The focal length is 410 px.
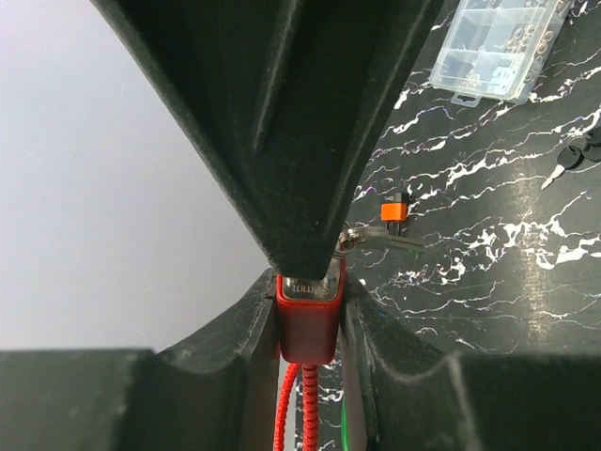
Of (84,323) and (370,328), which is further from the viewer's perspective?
(84,323)

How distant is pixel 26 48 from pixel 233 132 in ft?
2.521

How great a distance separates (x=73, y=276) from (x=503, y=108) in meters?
0.664

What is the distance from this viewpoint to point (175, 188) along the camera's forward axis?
2.484 ft

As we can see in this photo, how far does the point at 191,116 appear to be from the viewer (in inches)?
2.86

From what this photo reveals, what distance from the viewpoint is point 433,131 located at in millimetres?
596

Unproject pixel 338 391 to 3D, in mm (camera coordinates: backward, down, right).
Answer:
(-680, 280, 65)

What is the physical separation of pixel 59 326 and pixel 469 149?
2.115 feet

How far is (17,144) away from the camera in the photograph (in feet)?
2.068

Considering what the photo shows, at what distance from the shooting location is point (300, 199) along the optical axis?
86 mm

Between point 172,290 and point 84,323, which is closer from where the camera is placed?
point 84,323

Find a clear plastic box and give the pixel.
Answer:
[499,47]

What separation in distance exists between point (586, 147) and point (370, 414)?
0.460 metres

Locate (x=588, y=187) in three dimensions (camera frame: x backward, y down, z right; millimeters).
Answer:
(-405, -39, 298)

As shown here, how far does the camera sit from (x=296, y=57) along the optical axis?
74 millimetres

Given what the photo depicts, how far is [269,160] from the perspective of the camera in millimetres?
82

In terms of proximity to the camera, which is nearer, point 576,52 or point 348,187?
point 348,187

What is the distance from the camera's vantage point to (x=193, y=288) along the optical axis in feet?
2.432
